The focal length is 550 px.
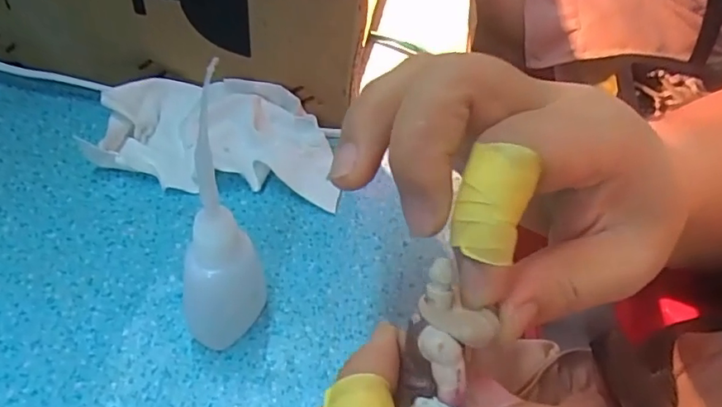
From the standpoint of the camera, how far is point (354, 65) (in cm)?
27.9

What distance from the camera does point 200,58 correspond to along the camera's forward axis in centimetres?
28.7

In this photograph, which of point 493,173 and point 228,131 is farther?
point 228,131

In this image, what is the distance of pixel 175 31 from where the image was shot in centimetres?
27.6

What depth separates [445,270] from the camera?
13.8cm

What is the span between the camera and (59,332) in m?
0.221

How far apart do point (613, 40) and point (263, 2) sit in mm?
583

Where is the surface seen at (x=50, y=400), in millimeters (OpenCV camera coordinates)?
(-115, 73, 203)

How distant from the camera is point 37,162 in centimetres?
27.8

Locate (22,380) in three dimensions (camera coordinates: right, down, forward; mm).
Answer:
(-128, 67, 207)

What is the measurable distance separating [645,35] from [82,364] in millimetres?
724

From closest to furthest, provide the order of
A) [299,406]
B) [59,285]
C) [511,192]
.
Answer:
[511,192]
[299,406]
[59,285]

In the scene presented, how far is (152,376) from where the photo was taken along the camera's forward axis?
213 mm

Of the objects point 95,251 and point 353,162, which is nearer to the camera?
point 353,162

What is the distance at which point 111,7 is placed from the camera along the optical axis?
0.888 ft

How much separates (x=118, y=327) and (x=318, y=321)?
0.081 m

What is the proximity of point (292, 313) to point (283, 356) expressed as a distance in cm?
1.9

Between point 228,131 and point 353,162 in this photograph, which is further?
point 228,131

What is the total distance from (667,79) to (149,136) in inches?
24.20

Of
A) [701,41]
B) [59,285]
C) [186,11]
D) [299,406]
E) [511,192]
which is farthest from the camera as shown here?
[701,41]

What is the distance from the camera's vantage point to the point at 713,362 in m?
0.243

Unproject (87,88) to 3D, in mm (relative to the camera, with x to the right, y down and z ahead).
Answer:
(-153, -65, 307)

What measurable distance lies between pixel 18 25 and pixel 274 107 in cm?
13.9
